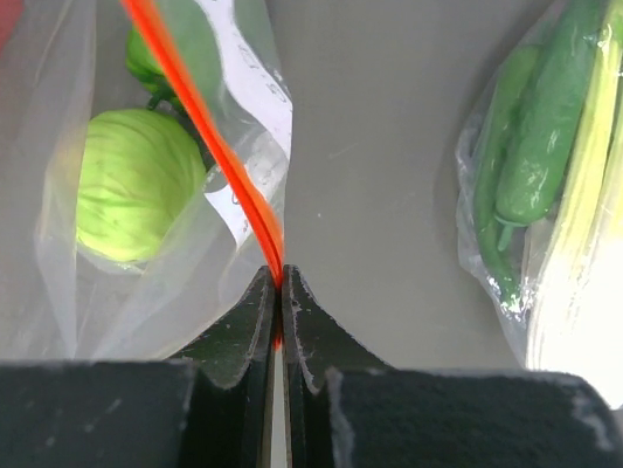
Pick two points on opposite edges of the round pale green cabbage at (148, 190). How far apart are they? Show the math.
True size ≈ 6.9 cm
Edges: (80, 178), (192, 198)
Size in the image = √((192 - 80)² + (198 - 178)²) = 114 px
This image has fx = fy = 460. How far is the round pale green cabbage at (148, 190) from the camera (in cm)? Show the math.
Distance = focal length × true size / size in the image = 460 × 6.9 / 114 = 27.8 cm
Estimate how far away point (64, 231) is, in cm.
37.4
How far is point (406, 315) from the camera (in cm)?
33.8
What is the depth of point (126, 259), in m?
0.30
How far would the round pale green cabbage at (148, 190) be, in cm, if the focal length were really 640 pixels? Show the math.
Distance = focal length × true size / size in the image = 640 × 6.9 / 114 = 38.7 cm
